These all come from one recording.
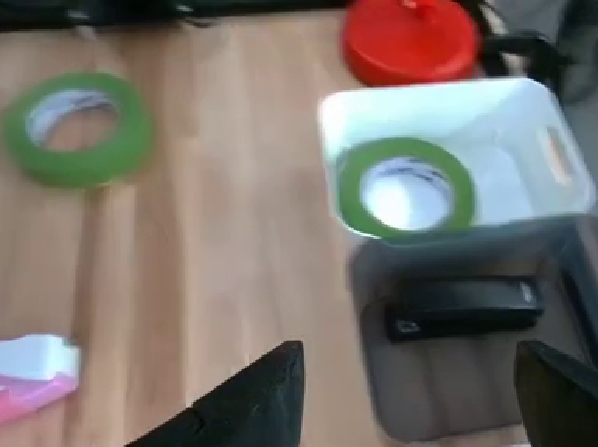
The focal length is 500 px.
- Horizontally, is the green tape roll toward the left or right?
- left
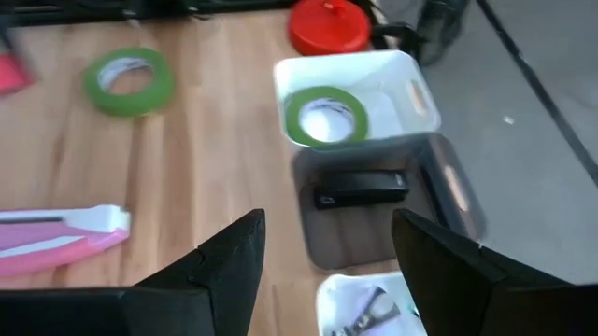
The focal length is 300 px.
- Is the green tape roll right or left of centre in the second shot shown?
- left
